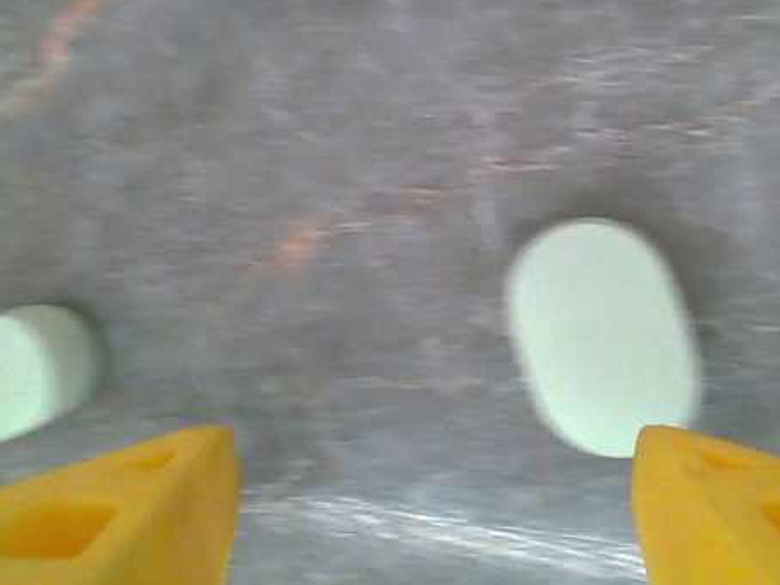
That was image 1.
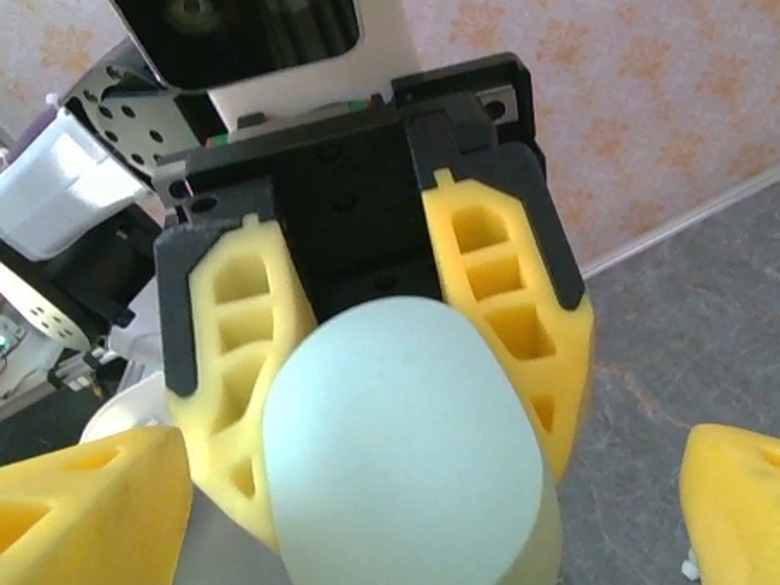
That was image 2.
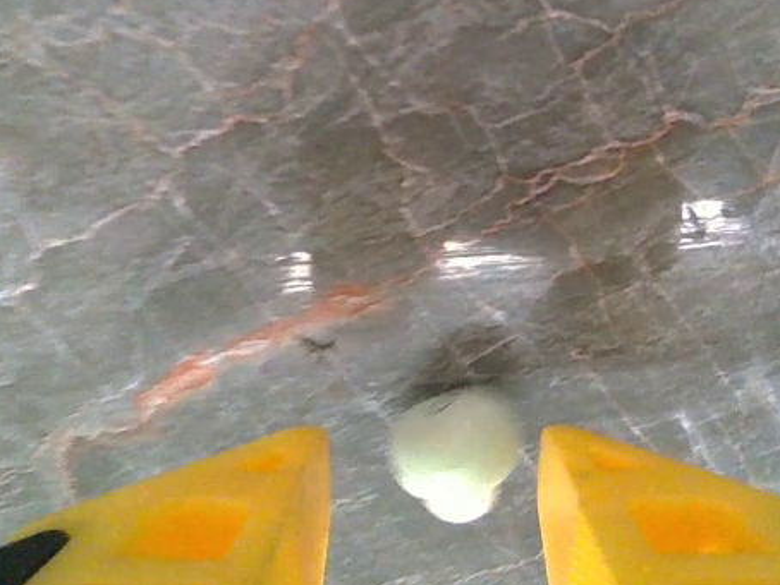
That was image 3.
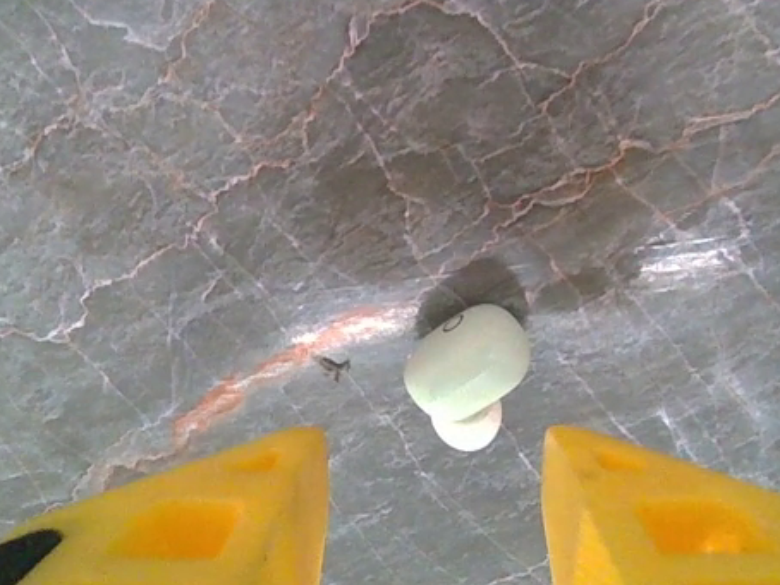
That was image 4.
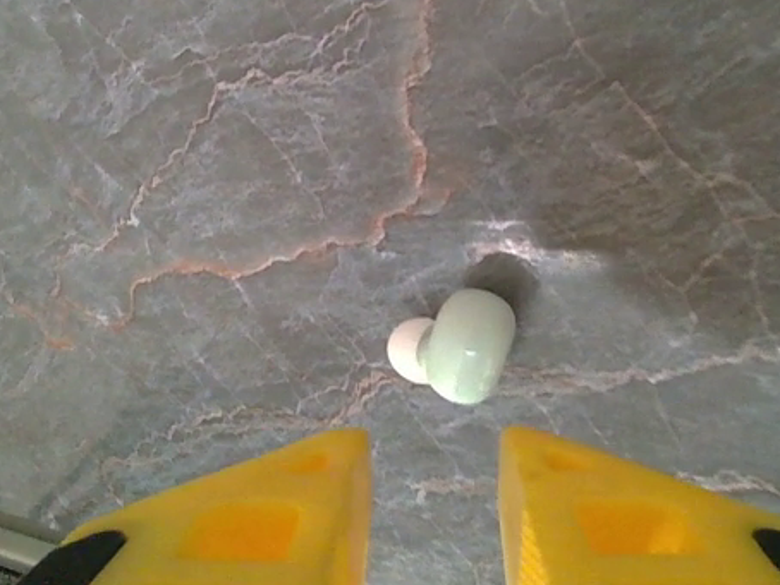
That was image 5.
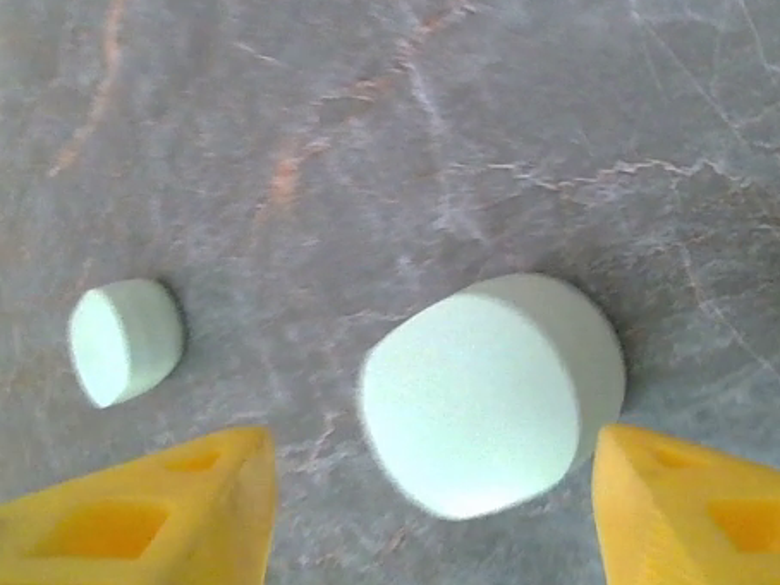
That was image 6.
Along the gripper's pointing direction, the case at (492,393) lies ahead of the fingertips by 27 millimeters.
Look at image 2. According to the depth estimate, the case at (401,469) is 94 millimeters from the camera.
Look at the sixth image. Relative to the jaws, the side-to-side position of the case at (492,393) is 10 millimeters right.
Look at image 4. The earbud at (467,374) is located 16 millimeters from the end effector's fingertips.
